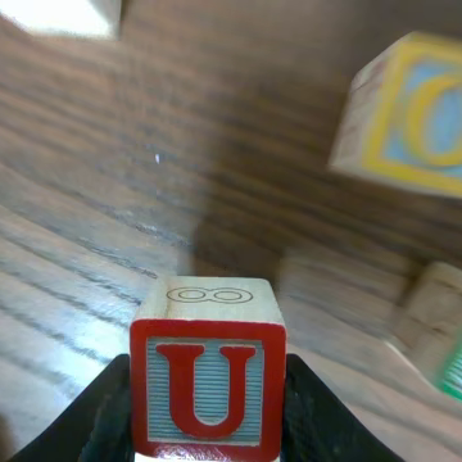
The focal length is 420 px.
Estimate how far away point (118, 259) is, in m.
0.131
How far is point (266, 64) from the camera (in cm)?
11.9
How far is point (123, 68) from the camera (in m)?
0.123
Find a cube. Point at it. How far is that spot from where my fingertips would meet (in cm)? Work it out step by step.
Where the fingertips would meet: at (197, 378), depth ≈ 9.5 cm
Cube: at (207, 331), depth ≈ 7.8 cm
Ahead = object depth - fingertip depth = 7.8 - 9.5 = -1.7 cm
Right of the fingertips ≈ 0.2 cm
Down from the fingertips ≈ -1.5 cm
Straight-line distance = sqrt(ahead^2 + right^2 + down^2) = sqrt((-1.7)^2 + 0.2^2 + (-1.5)^2) = 2.3 cm
